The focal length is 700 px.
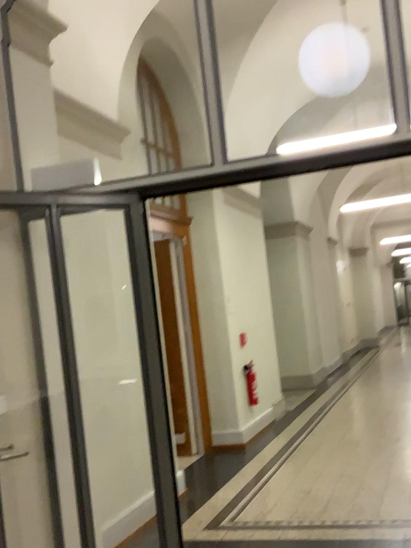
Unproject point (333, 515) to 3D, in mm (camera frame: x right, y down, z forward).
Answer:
(877, 1650, 4661)

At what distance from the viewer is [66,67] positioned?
4.77m

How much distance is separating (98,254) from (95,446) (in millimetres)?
1340

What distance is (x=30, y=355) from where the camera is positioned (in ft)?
11.2

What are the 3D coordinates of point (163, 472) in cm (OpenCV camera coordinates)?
(-19, 92, 321)

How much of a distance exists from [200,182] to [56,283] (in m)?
0.77

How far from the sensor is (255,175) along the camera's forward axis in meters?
3.20

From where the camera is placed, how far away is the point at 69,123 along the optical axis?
478 cm

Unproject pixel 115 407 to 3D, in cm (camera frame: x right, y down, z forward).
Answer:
(-62, 91, 475)

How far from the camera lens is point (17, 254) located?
340 cm

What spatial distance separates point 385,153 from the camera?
9.99ft

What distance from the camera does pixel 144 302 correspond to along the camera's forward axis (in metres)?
3.23

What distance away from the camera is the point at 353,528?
4.41 meters

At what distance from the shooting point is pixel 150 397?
10.6 ft
